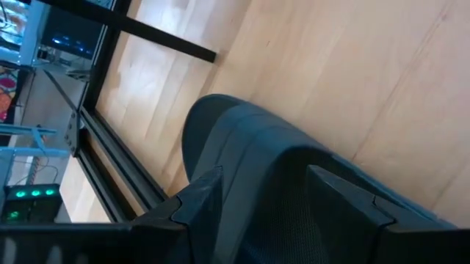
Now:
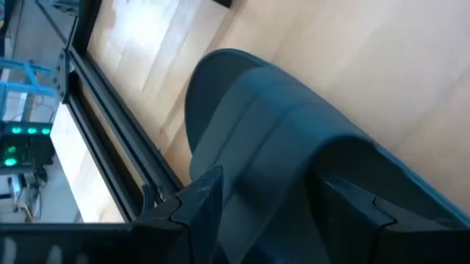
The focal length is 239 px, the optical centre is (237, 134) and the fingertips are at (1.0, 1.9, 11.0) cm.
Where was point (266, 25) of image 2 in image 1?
[243, 73]
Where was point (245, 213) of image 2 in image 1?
[230, 219]
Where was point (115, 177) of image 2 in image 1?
[122, 218]
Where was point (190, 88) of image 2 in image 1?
[185, 129]
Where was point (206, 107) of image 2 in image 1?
[199, 143]
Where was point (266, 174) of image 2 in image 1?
[245, 183]
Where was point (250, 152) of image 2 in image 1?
[232, 169]
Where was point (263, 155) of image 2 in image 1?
[241, 170]
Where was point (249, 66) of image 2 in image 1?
[230, 105]
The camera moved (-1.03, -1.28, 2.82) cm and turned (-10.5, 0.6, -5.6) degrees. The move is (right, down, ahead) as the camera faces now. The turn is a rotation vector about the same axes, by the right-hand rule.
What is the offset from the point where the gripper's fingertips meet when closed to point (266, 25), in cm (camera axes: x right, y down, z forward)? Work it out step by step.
Match in image 1: (243, 73)
Lens distortion: small
Corrected for the turn = (243, 73) rotated by (10.5, -0.6, 5.6) degrees = (249, 24)
Shift in x = 249 - 266 = -17 px
Pixels from centre = 249 - 237 = 12 px
Depth = (focal length * move right - pixels from centre * move ahead) / shift = (239 * (-1.03) - 12 * 2.82) / (-17) = (-246.17 - 33.84) / (-17) = -280.01 / (-17) = 16.5 cm
Right of the camera = (x - centre x) * depth / focal length = (266 - 237) * 16.5 / 239 = 2.0 cm
Down from the camera = (y - centre y) * depth / focal length = (25 - 134) * 16.5 / 239 = -7.5 cm
From the fingertips = (right, down, depth) - fingertips = (2.0, -7.5, 16.5) - (1.0, 1.9, 11.0) = (1.0, -9.4, 5.5) cm
Between the fingers? no
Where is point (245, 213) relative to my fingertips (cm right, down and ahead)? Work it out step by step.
Match in image 1: (230, 219)
Lens distortion: small
Corrected for the turn = (230, 219) rotated by (10.5, -0.6, 5.6) degrees = (222, 171)
Shift in y = 171 - 213 = -42 px
Pixels from centre = 171 - 134 = 37 px
Depth = (focal length * move down - pixels from centre * move ahead) / shift = (239 * (-1.28) - 37 * 2.82) / (-42) = (-305.92 - 104.34) / (-42) = -410.26 / (-42) = 9.8 cm
Right of the camera = (x - centre x) * depth / focal length = (245 - 237) * 9.8 / 239 = 0.3 cm
Down from the camera = (y - centre y) * depth / focal length = (213 - 134) * 9.8 / 239 = 3.2 cm
From the fingertips = (right, down, depth) - fingertips = (0.3, 3.2, 9.8) - (1.0, 1.9, 11.0) = (-0.7, 1.3, -1.2) cm
Between the fingers? yes
